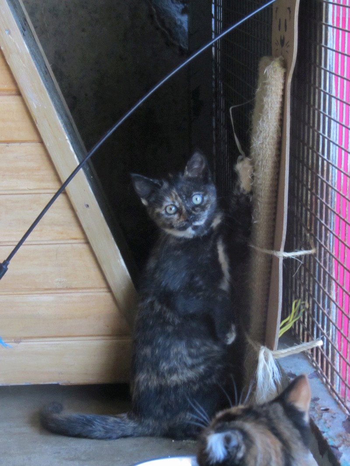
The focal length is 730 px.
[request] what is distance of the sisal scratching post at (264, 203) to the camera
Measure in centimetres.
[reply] 78.1 cm.
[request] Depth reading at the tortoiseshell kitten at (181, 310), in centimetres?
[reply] 83.8 cm.
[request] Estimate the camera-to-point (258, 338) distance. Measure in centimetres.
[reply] 83.5 cm.
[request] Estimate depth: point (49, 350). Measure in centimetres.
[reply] 90.4 cm.
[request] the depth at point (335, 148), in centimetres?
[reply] 74.0 cm.
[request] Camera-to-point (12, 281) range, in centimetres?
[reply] 87.5 cm.
